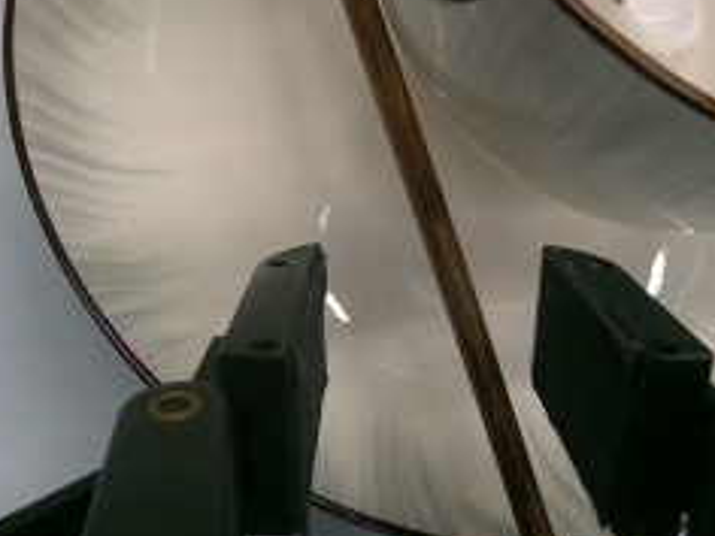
1. what is distance of pixel (101,25) to the camera
Give it in millimetres.
130 millimetres
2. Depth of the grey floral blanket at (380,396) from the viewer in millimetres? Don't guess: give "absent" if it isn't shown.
absent
3. At which pixel can you see a plate, and how far away, in millimetres? Don't guess: give "absent" if it isn't shown.
(183,155), 135 millimetres
4. If you stretched a string from pixel (628,328) straight to pixel (198,301), how long would it be in millimetres?
78 millimetres
